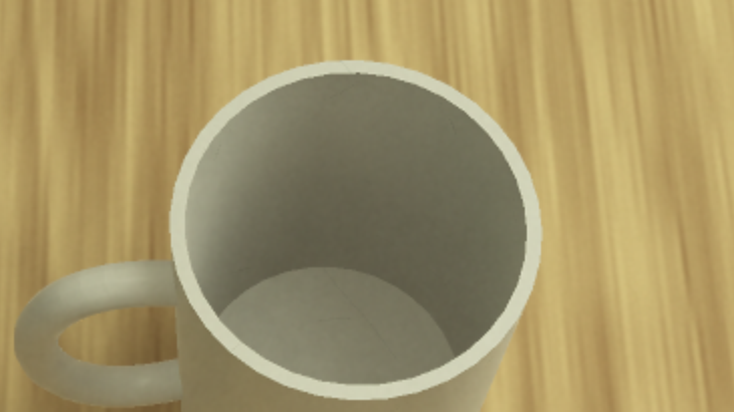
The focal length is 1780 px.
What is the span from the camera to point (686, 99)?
19.82 inches

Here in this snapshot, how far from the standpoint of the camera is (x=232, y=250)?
0.432 meters

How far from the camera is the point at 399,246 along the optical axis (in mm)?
447

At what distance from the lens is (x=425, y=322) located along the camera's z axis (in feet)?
1.527

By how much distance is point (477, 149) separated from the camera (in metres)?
0.379

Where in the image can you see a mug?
(322, 282)

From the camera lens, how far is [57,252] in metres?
0.470
